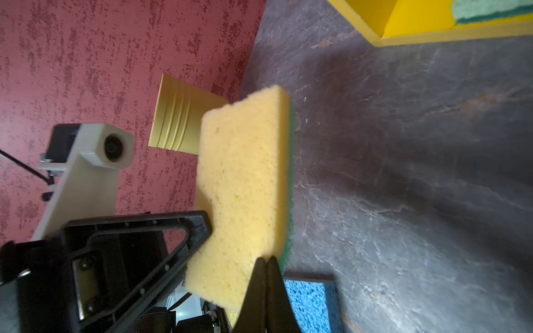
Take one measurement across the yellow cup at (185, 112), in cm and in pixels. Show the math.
Physical span ≈ 10.3 cm
Endpoints: (170, 149), (196, 87)
Apparent span = √((196 - 170)² + (149 - 87)²) = 67 px
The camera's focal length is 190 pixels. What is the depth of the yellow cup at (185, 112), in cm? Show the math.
Depth = focal length · physical span / apparent span = 190 · 10.3 / 67 = 29.2 cm
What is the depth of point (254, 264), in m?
0.092
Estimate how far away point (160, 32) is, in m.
0.384
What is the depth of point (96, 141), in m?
0.138
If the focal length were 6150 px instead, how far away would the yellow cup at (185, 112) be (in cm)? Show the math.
Depth = focal length · physical span / apparent span = 6150 · 10.3 / 67 = 945.4 cm
